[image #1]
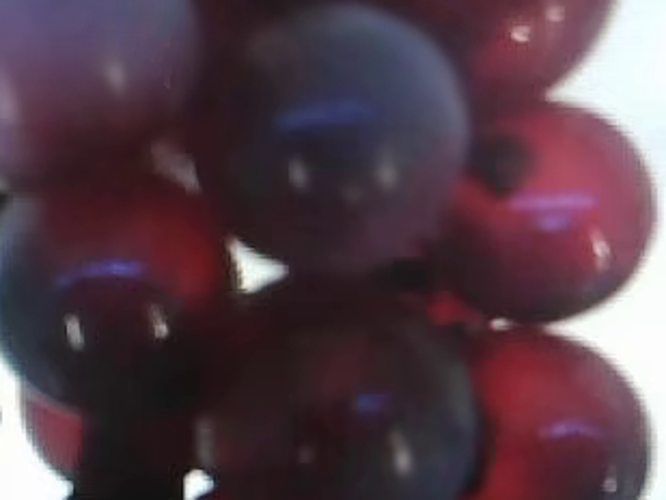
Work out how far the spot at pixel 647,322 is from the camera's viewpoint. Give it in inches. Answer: 9.1
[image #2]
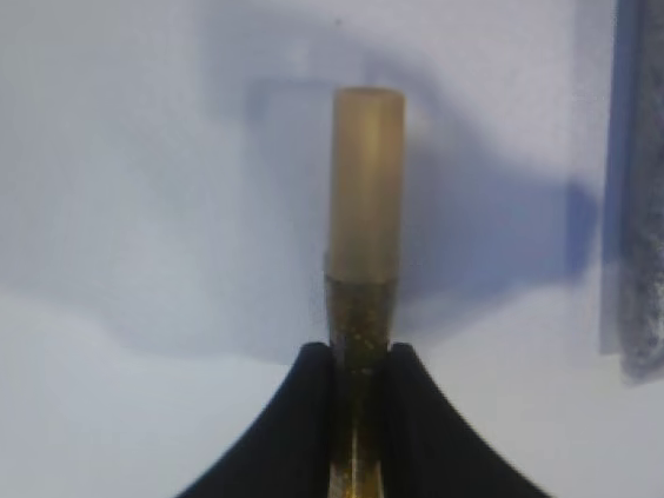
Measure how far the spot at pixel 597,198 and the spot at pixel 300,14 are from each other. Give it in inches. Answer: 2.7
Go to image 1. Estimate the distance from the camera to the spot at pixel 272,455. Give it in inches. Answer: 3.3
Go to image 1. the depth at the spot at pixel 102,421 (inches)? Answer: 3.6
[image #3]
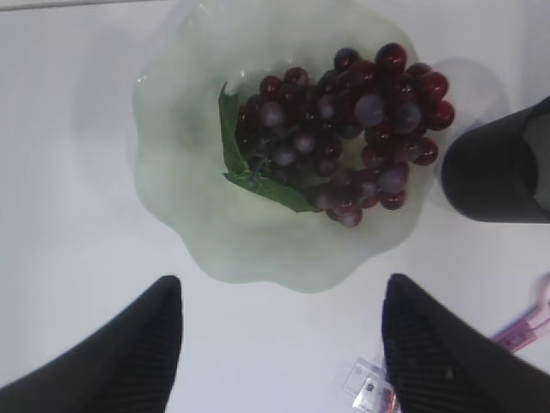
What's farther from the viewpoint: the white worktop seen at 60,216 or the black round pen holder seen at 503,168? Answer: white worktop
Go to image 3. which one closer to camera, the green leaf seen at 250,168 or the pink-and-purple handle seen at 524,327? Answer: green leaf
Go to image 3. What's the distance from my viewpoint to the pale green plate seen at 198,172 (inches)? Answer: 13.1
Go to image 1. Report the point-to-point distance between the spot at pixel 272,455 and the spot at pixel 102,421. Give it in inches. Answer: 0.6
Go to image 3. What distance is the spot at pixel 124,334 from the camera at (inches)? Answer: 3.4
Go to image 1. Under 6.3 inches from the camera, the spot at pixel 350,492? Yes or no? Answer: yes
